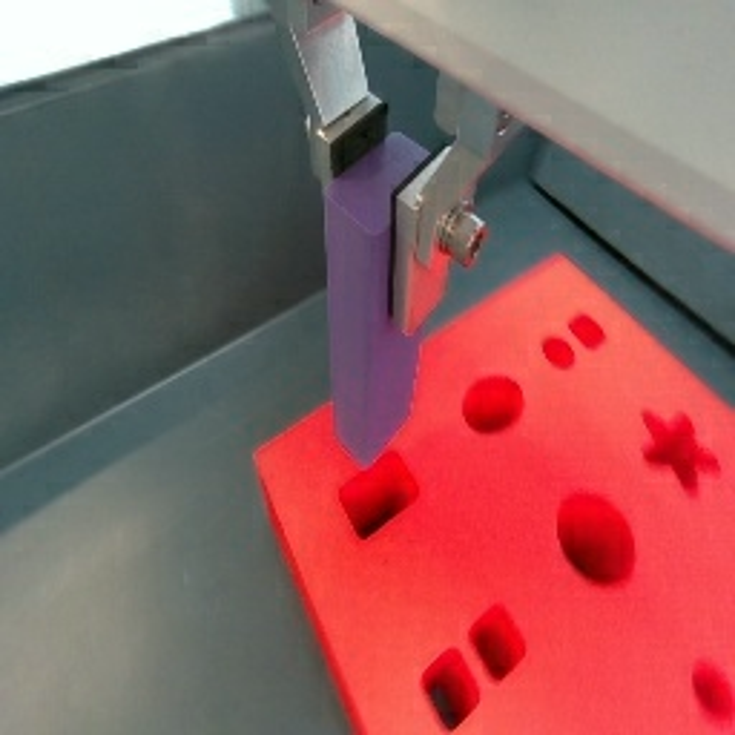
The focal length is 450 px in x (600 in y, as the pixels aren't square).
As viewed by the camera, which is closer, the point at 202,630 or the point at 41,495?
the point at 202,630

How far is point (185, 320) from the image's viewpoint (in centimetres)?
30.7

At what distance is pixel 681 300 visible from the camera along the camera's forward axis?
34.1cm

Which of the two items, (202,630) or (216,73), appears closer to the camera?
(202,630)

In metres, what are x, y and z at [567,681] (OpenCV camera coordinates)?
(0.082, 0.093, 0.175)

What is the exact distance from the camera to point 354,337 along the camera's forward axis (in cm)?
14.9

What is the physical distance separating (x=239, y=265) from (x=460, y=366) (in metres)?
0.163

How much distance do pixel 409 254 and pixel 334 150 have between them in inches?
1.16

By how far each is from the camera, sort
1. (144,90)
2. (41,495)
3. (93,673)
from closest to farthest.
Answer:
(93,673) → (144,90) → (41,495)

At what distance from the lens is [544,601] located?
0.190 metres

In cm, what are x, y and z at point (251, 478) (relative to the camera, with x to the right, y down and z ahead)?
(-6.7, 5.1, 27.6)

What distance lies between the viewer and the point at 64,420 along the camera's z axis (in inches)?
11.35

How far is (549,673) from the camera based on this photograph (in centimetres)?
17.7

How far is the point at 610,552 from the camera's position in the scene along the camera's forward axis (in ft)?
0.715

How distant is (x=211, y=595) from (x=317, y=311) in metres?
0.171

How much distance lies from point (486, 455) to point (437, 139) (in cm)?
22.2

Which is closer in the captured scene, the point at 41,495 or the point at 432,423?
the point at 432,423

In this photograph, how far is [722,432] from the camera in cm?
23.3

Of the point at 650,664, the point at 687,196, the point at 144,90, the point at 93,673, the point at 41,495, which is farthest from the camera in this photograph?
the point at 41,495

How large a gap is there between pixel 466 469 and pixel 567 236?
0.248 m

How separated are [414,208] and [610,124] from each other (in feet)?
0.179

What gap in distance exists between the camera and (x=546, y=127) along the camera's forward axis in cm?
7.0

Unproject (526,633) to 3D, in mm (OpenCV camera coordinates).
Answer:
(69, 83, 184)
